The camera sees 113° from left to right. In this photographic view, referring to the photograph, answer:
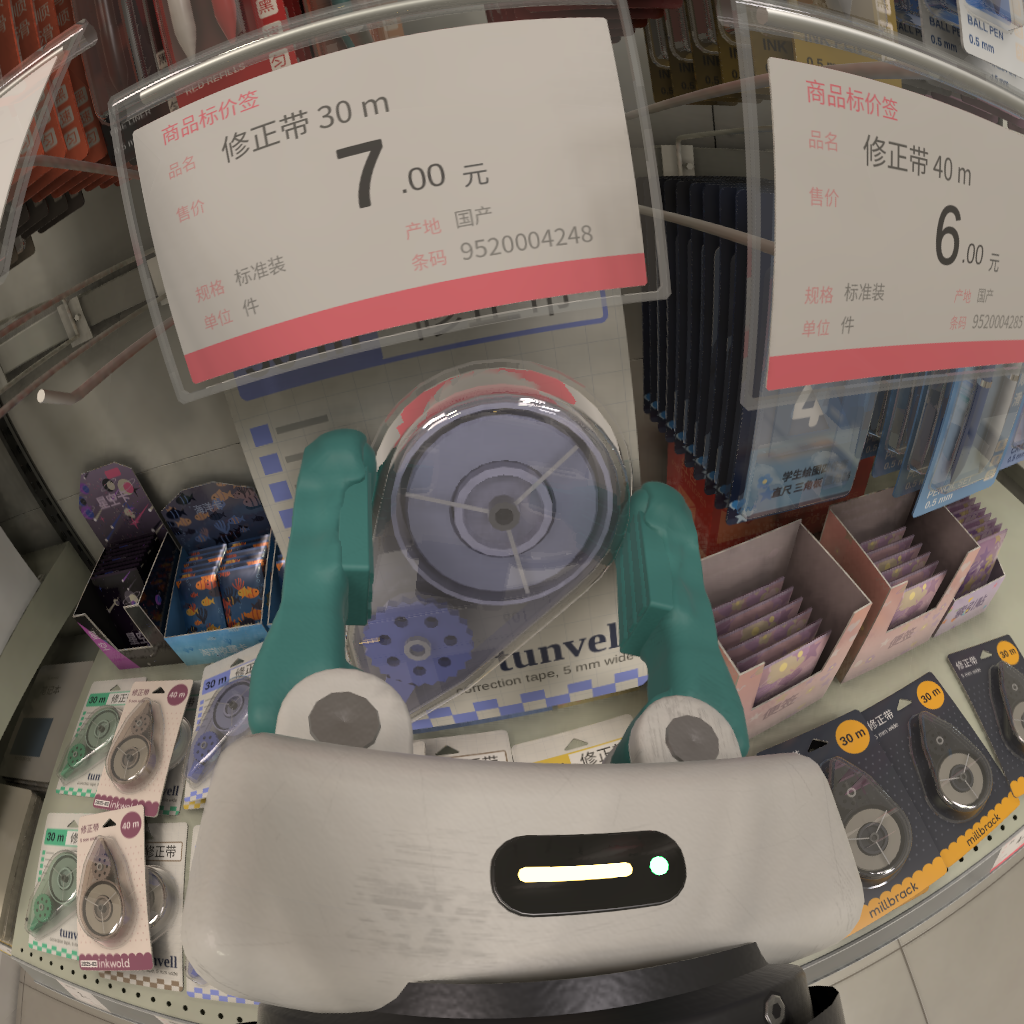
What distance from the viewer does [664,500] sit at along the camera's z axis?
115 mm

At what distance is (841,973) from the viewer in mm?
638

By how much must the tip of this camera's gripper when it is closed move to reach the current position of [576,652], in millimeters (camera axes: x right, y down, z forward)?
(22, 46, 28)

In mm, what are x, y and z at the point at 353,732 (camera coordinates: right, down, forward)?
(-20, 28, 59)

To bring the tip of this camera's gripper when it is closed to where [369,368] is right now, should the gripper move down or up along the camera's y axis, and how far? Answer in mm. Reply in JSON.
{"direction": "up", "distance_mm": 28}

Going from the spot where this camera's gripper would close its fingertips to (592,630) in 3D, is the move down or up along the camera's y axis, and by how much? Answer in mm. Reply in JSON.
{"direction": "down", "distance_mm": 39}

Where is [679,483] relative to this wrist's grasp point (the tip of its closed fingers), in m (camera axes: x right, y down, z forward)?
(0.170, -0.025, 0.379)

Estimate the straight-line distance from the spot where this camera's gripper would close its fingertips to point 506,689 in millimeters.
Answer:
67

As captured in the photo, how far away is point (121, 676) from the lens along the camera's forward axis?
455 mm

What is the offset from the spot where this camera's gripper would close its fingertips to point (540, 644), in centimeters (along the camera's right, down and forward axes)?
(1.1, 4.3, 2.5)

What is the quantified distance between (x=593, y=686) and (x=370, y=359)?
0.383 ft

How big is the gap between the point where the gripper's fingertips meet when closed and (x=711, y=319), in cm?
22.3

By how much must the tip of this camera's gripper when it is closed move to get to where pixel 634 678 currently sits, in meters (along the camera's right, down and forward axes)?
(0.042, 0.058, 0.036)

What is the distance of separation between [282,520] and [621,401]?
8.9cm

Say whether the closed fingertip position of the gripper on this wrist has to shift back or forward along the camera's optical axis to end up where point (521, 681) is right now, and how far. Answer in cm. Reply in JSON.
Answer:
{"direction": "forward", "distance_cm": 3.1}

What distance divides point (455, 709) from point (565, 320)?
4.68 inches

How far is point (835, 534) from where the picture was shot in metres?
0.337

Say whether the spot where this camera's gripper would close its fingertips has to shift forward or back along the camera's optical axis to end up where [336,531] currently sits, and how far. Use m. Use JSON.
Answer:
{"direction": "back", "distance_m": 0.034}

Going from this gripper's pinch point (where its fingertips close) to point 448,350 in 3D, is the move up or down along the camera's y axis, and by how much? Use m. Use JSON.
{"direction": "up", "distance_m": 0.032}

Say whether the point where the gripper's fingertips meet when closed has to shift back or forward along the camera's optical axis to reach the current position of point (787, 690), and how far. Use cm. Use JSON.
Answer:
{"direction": "forward", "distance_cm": 18.2}
